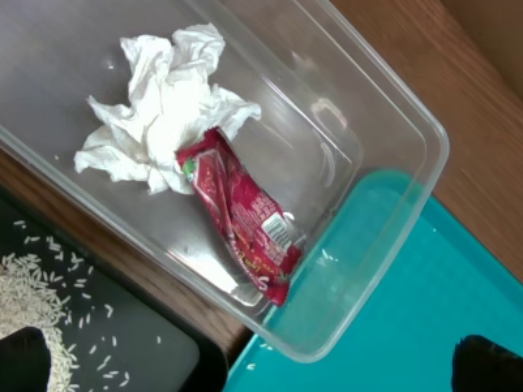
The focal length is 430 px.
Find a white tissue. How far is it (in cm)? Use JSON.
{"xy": [178, 108], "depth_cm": 27.5}
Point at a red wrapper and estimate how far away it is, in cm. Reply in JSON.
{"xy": [253, 227], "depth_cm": 31.8}
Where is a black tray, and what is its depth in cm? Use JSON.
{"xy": [175, 367], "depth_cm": 31.7}
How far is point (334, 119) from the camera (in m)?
0.37
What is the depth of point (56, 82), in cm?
29.8
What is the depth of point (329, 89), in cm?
34.0
